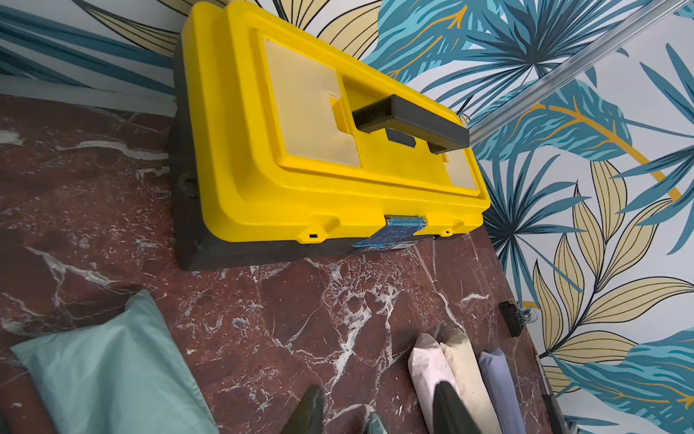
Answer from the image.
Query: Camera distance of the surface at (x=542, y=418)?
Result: The camera is 61.8 centimetres from the surface at (x=542, y=418).
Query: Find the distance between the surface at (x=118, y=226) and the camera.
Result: Roughly 29.8 centimetres.
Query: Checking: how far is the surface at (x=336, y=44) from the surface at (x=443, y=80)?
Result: I get 25.6 centimetres.
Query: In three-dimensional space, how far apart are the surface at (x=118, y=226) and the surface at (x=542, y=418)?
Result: About 80.8 centimetres apart.
